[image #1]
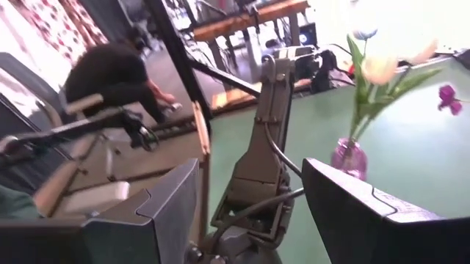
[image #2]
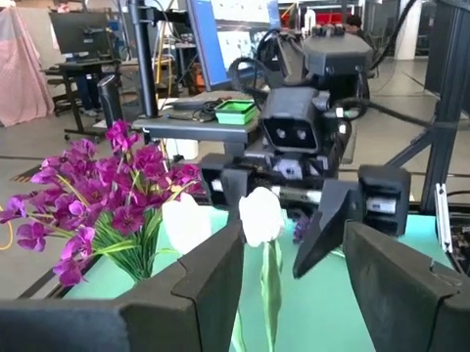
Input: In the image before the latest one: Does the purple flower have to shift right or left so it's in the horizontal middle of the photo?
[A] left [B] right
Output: [A] left
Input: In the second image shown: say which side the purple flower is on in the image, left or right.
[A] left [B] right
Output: [A] left
